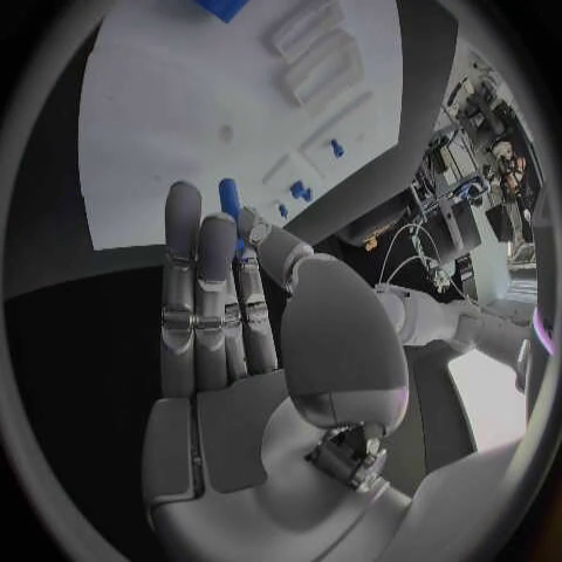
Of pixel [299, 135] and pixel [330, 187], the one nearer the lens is pixel [299, 135].
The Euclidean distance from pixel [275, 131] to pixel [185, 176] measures eleven centimetres.
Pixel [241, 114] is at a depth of eleven centimetres.
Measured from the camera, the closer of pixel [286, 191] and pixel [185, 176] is pixel [185, 176].
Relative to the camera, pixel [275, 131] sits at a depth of fourteen centimetres.
